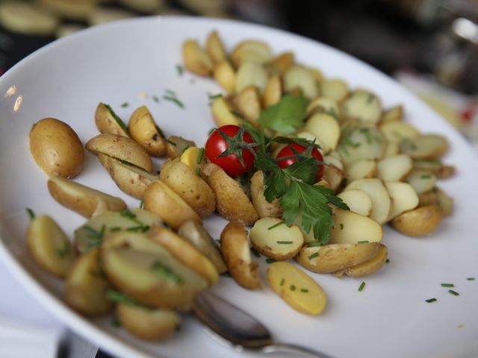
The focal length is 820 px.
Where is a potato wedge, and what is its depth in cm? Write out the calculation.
Position in the image: (335, 256)
Opposite edges: (297, 261), (377, 250)
Span in the image = √((377 - 297)² + (261 - 250)²) = 81 px
Real span ≈ 4.3 cm
Depth = focal length · real span / span in the image = 820 · 4.3 / 81 = 43.5 cm
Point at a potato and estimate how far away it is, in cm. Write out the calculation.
Position in the image: (149, 272)
Opposite edges: (103, 246), (194, 297)
Span in the image = √((194 - 103)² + (297 - 246)²) = 104 px
Real span ≈ 4.7 cm
Depth = focal length · real span / span in the image = 820 · 4.7 / 104 = 37.1 cm
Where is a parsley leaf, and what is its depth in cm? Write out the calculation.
Position in the image: (285, 114)
Opposite edges: (262, 126), (308, 103)
Span in the image = √((308 - 262)² + (126 - 103)²) = 51 px
Real span ≈ 3.2 cm
Depth = focal length · real span / span in the image = 820 · 3.2 / 51 = 51.5 cm
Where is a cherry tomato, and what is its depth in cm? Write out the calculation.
Position in the image: (231, 148)
Opposite edges: (215, 130), (246, 171)
Span in the image = √((246 - 215)² + (171 - 130)²) = 51 px
Real span ≈ 2.9 cm
Depth = focal length · real span / span in the image = 820 · 2.9 / 51 = 46.6 cm
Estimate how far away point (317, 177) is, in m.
0.472
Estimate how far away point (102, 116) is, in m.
0.476
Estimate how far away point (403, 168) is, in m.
0.517
